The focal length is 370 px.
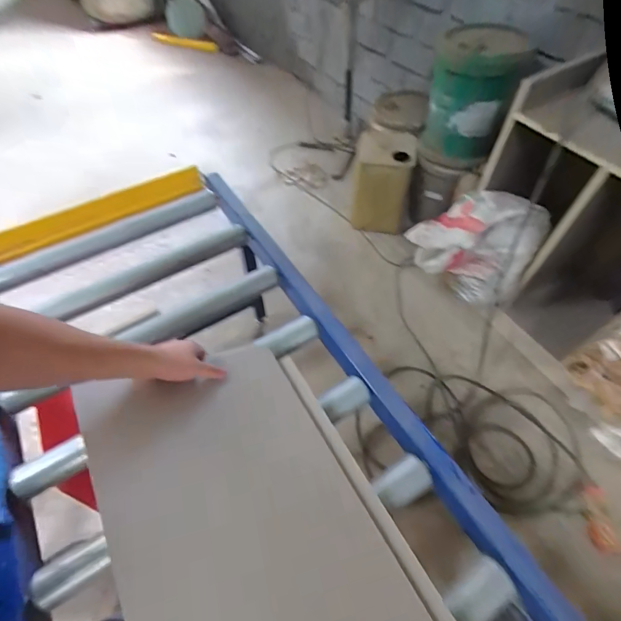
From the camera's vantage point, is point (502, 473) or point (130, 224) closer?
point (130, 224)

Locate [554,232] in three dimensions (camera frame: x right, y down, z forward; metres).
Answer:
(0.706, -0.226, 1.068)

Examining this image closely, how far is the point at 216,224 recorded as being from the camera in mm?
1071

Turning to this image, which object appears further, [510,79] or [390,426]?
[510,79]

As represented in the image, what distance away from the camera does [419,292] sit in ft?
4.765

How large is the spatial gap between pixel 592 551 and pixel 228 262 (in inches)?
59.11

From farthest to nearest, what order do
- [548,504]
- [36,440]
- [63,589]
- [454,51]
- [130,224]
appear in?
[454,51], [548,504], [130,224], [36,440], [63,589]

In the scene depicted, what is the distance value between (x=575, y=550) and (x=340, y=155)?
191.5 cm

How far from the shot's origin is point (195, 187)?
1101mm

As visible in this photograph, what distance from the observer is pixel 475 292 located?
130.0 cm

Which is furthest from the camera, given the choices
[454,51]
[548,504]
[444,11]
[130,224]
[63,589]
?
[444,11]

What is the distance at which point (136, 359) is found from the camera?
46.6cm

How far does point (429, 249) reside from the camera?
53.89 inches

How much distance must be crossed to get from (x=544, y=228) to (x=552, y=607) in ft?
3.050

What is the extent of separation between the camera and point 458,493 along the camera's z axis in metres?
0.611

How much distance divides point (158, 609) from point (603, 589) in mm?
1233

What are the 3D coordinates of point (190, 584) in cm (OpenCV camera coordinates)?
(-13.4, 30.6, 41.4)

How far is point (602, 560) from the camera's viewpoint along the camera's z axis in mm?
1034

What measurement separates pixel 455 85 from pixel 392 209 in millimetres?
541

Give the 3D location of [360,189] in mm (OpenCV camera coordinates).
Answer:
(209, -507, 1543)

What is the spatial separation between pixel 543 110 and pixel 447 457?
0.978 m

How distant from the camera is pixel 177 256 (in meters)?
0.936

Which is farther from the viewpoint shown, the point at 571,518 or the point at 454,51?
the point at 454,51
